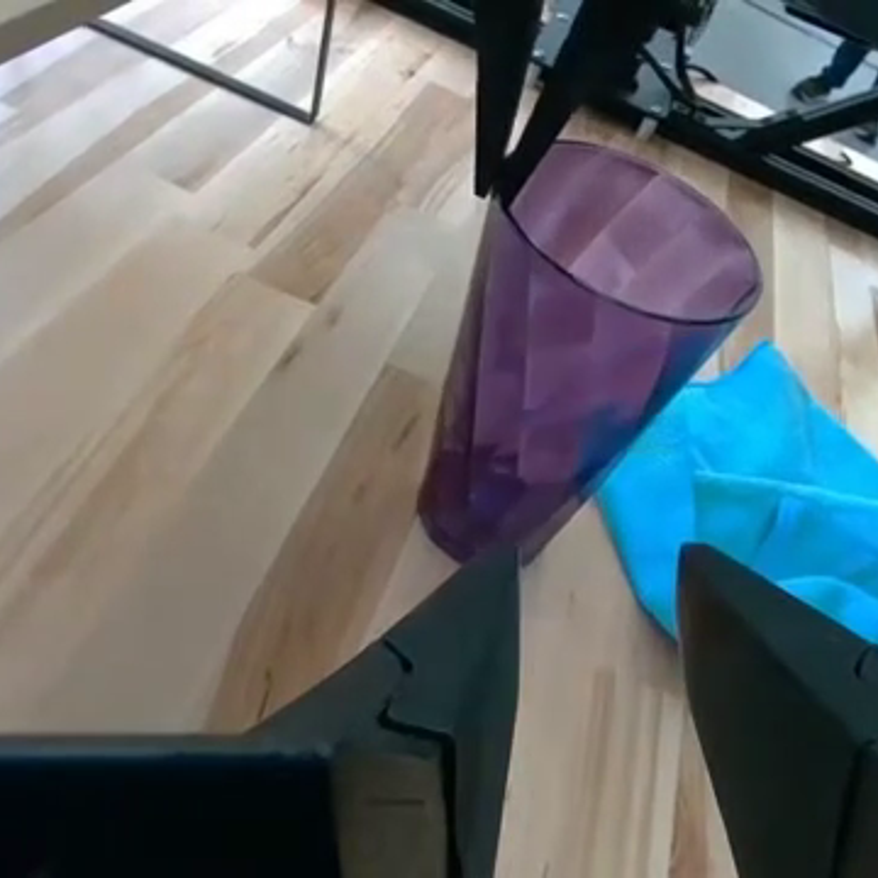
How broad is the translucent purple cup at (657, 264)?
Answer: 7.2 centimeters
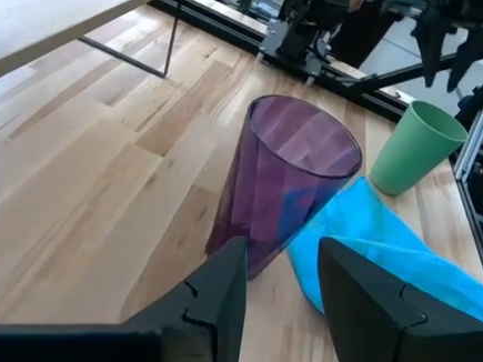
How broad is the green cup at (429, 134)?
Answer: 7.0 centimeters
